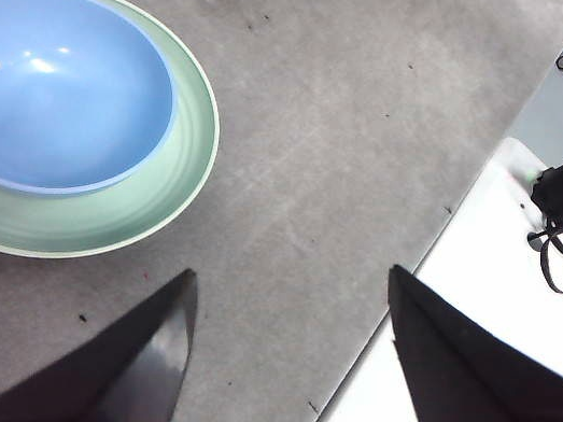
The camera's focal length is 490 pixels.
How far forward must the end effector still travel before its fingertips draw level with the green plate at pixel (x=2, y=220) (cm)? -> 13.7 centimetres
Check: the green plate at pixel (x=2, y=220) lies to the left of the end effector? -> Yes
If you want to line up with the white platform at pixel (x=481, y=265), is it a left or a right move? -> Right
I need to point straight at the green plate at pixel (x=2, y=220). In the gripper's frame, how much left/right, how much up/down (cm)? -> 16.1 centimetres to the left / 5.2 centimetres down
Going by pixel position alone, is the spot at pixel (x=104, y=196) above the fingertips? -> Yes
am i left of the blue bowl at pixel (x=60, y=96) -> No
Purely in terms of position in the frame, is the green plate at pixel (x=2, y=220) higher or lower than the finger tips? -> Higher
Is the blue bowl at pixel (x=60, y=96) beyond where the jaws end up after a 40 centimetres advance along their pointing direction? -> No
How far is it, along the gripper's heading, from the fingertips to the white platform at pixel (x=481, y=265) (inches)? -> 11.1 inches
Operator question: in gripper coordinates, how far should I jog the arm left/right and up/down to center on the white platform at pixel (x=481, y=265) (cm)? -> 16.9 centimetres to the right / 17.1 centimetres down
